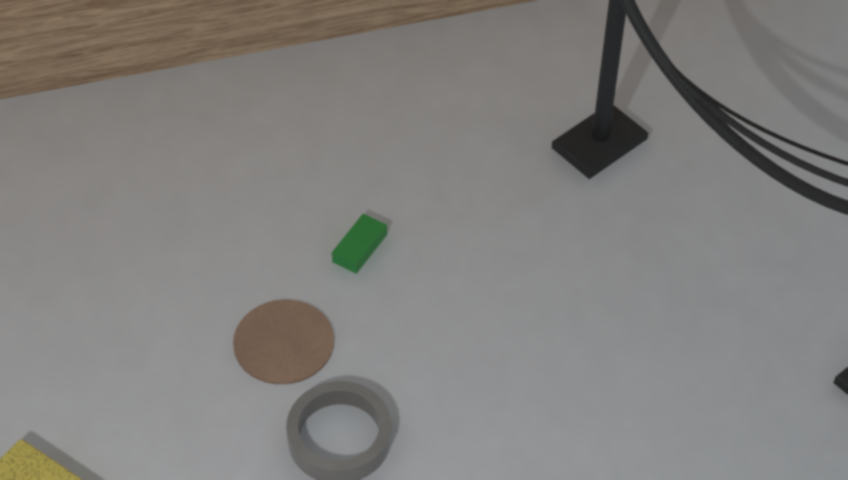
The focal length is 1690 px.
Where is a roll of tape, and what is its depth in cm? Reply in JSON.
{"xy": [341, 397], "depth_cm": 161.5}
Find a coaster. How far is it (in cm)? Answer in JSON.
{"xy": [283, 342], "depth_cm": 166.4}
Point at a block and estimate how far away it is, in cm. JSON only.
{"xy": [359, 243], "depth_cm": 172.5}
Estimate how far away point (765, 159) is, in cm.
161.3
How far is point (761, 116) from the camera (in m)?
1.86
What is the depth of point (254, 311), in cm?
168.7
